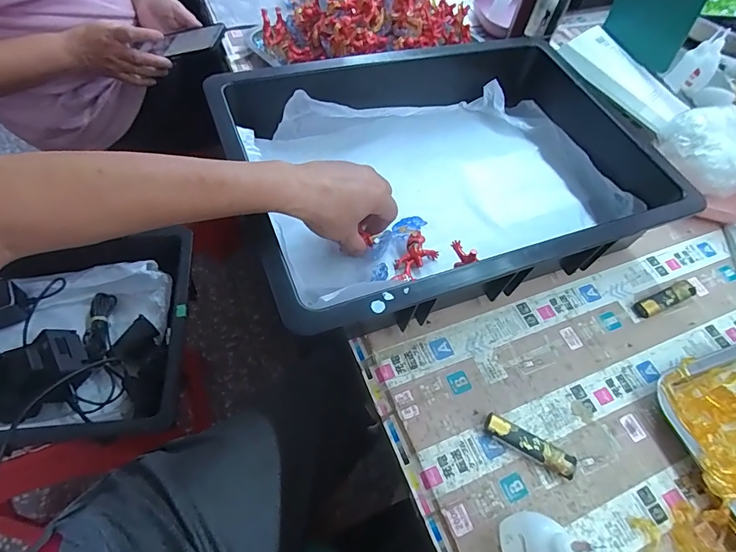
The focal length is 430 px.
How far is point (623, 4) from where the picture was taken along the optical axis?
0.645m

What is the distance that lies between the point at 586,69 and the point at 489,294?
1.353ft

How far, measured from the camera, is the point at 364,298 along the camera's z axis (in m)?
0.334

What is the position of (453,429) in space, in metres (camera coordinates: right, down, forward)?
(0.075, 0.136, 0.378)

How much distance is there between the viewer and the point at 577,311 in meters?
0.459

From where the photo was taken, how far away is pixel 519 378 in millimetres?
411

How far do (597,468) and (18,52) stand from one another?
89.4 cm

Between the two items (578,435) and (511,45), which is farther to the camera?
(511,45)

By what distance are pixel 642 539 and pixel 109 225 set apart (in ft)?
1.584

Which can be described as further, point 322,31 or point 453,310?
point 322,31

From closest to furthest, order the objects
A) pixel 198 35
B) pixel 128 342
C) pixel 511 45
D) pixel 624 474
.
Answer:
pixel 624 474 < pixel 511 45 < pixel 128 342 < pixel 198 35

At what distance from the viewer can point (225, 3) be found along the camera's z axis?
2.494 ft

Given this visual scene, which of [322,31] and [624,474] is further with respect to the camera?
[322,31]

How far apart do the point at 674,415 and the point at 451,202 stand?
30.8 cm

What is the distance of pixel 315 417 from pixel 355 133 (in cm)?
36.8

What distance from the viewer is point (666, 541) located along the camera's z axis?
0.351 m

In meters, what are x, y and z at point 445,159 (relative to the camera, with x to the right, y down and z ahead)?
(0.099, -0.150, 0.552)

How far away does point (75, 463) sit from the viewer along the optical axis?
608 mm

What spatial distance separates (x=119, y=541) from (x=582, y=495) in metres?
0.422

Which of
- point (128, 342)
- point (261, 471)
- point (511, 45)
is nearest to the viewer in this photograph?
point (261, 471)

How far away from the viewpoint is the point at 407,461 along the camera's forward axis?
0.367 metres

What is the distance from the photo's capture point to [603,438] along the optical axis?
0.389 m

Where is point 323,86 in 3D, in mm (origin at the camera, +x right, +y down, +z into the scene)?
(-54, -231, 522)
